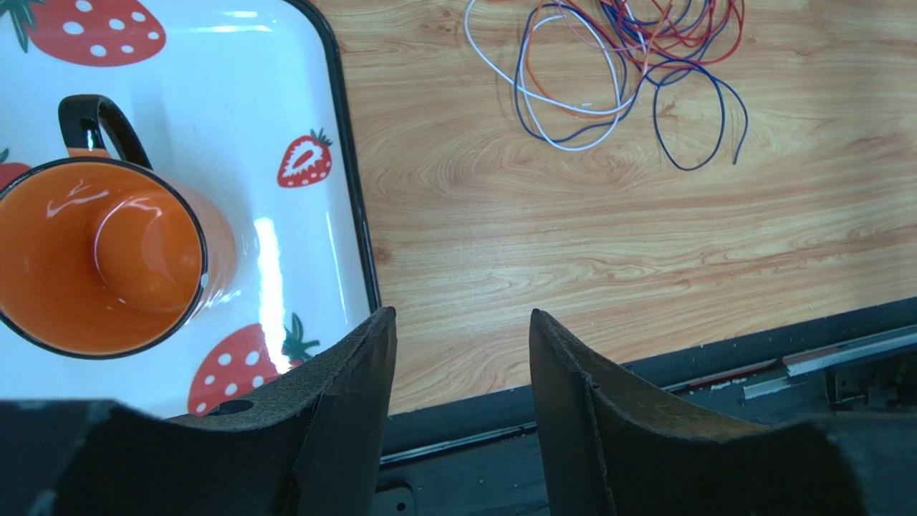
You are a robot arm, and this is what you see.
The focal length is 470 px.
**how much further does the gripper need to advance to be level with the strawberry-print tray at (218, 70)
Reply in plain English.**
The forward offset of the strawberry-print tray at (218, 70) from the gripper's fingertips along the tool axis is 7.6in.

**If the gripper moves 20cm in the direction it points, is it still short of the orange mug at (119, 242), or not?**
nope

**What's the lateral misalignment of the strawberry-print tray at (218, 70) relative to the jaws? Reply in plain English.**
The left-right offset of the strawberry-print tray at (218, 70) with respect to the end effector is 6.1in left.

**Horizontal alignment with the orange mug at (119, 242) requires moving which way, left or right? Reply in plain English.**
With the gripper as reference, the orange mug at (119, 242) sits to the left.

